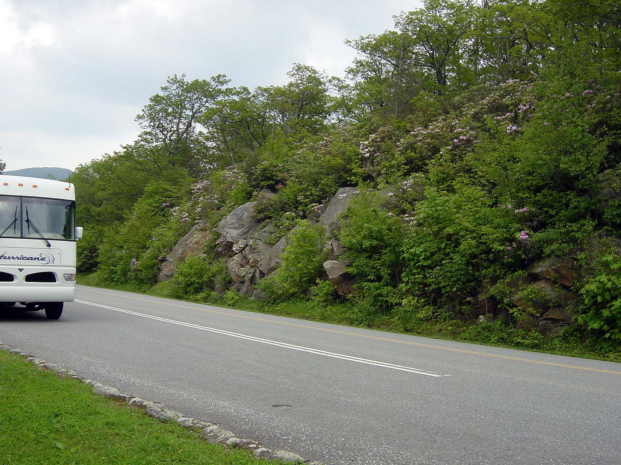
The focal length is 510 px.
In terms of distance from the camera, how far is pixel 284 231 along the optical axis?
2292 cm

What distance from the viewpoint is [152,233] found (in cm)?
3475

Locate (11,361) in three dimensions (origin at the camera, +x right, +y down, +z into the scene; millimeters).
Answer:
(-4438, 1918, 7598)

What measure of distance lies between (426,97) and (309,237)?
11024 millimetres

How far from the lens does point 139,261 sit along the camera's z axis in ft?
105

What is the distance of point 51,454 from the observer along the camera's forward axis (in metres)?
4.30

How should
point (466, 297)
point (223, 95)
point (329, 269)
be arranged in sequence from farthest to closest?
point (223, 95), point (329, 269), point (466, 297)

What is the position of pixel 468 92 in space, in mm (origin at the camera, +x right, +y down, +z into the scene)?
(7260, -6459, 23469)

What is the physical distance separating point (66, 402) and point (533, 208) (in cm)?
1174

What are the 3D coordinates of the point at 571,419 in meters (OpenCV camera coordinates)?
(2.82, 2.02, 5.52)

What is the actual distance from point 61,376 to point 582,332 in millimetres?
10601

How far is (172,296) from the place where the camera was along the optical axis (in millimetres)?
25766

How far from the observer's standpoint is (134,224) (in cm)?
3566

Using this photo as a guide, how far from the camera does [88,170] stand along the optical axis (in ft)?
167

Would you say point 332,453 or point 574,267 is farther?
point 574,267

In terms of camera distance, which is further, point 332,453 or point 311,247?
point 311,247

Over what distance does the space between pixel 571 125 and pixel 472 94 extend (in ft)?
35.6

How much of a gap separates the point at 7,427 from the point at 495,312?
11.7m

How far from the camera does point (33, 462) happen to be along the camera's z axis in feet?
13.6

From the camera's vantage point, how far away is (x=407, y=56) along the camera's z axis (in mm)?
32375

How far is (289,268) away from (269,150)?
12.4 m

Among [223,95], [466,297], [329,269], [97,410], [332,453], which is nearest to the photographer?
[332,453]

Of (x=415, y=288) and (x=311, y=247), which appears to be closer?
(x=415, y=288)
